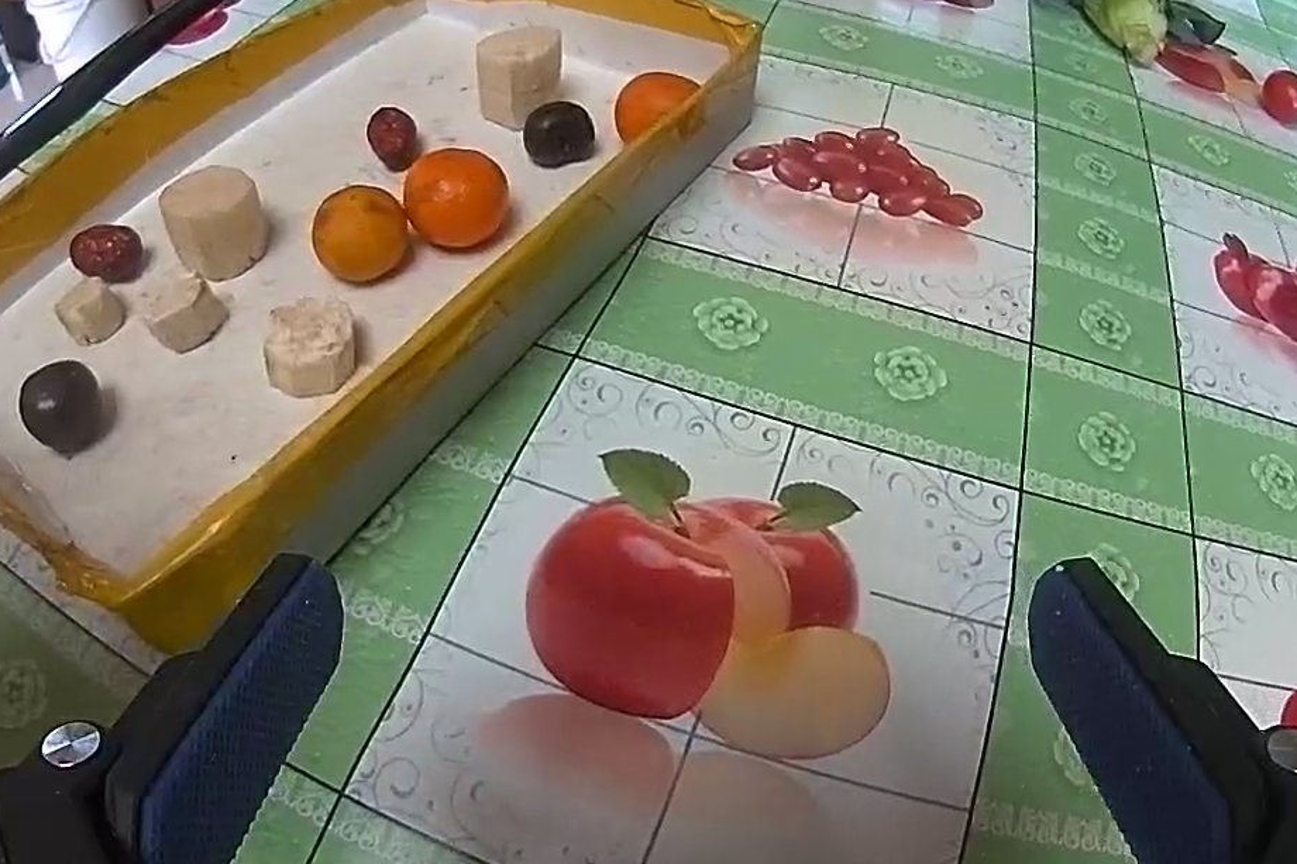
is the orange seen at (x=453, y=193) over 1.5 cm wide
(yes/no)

Yes

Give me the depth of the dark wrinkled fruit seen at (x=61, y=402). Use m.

0.207

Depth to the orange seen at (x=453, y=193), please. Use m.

0.269

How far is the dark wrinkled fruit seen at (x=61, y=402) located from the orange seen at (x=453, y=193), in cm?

14.1

